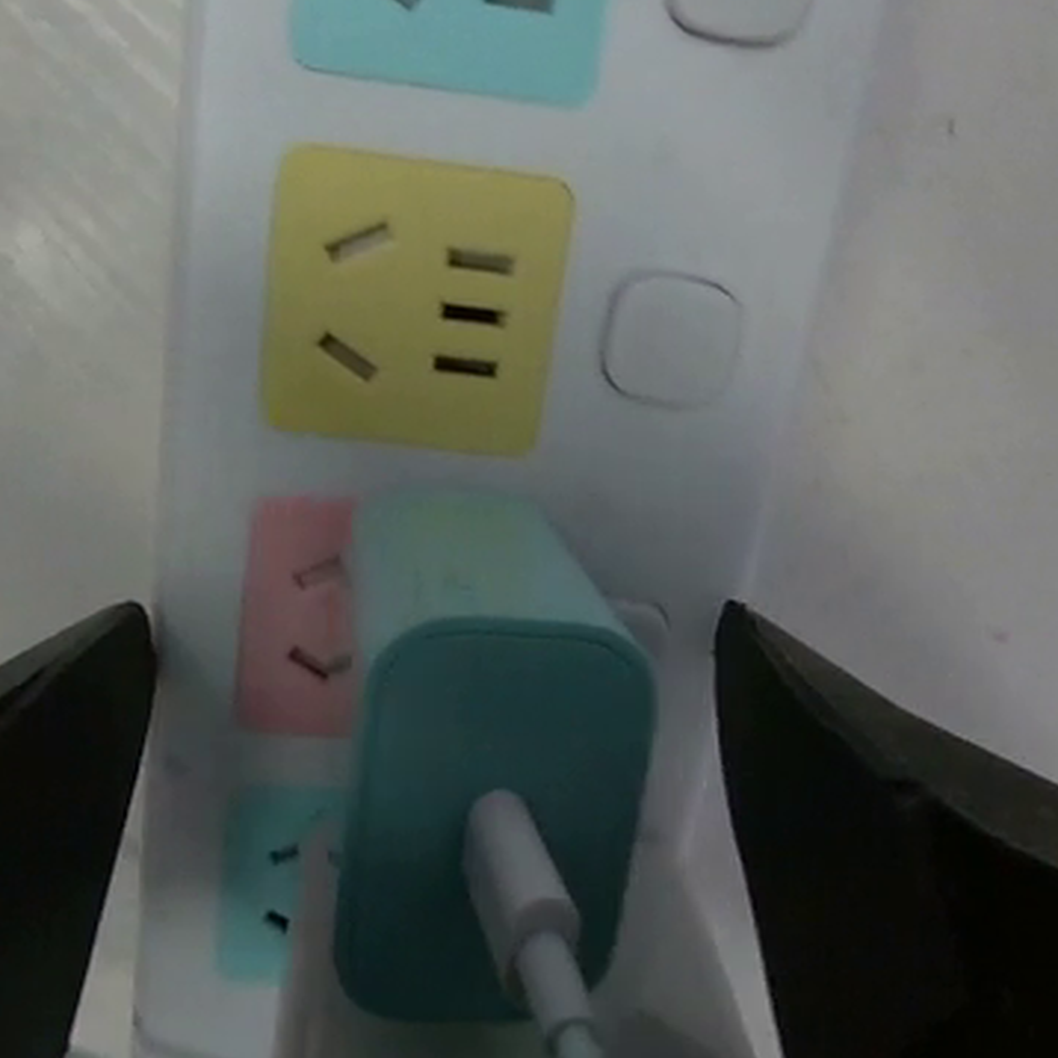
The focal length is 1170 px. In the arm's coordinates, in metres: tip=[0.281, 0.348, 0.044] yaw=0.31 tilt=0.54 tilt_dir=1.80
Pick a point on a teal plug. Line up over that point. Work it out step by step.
Teal plug: pixel (509, 681)
Spot straight below the gripper: (428, 634)
Offset right in the picture ≈ 0.007 m
Offset up in the picture ≈ 0.013 m (as if seen from straight overhead; perspective puts the point's pixel below the landing spot)
Picture right, in the arm's axes = (cos(yaw), sin(yaw)) = (cos(0.31), sin(0.31)) = (0.952, 0.305)
Picture up, in the arm's axes = (-sin(yaw), cos(yaw)) = (-0.305, 0.952)
Move = offset right * picture right + offset up * picture up = 0.007 * (0.952, 0.305) + 0.013 * (-0.305, 0.952) = (0.003, 0.015) m
Goal = tip + move = (0.281, 0.348) + (0.003, 0.015) = (0.284, 0.363) m
Length of the move = sqrt(0.003^2 + 0.015^2) = 0.015 m
Lined up to begin with (within 0.02 m)? 0.015 < 0.02, so yes
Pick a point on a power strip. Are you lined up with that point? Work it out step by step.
Power strip: pixel (536, 54)
Spot straight below the gripper: (428, 634)
Offset right in the picture ≈ 0.012 m
Offset up in the picture ≈ 0.071 m
Picture right, in the arm's axes = (cos(yaw), sin(yaw)) = (cos(0.31), sin(0.31)) = (0.952, 0.305)
Picture up, in the arm's axes = (-sin(yaw), cos(yaw)) = (-0.305, 0.952)
Move = offset right * picture right + offset up * picture up = 0.012 * (0.952, 0.305) + 0.071 * (-0.305, 0.952) = (-0.010, 0.071) m
Goal = tip + move = (0.281, 0.348) + (-0.010, 0.071) = (0.271, 0.419) m
Length of the move = sqrt((-0.010)^2 + 0.071^2) = 0.072 m
Lined up (within 0.02 m)? 0.072 >= 0.02, so no
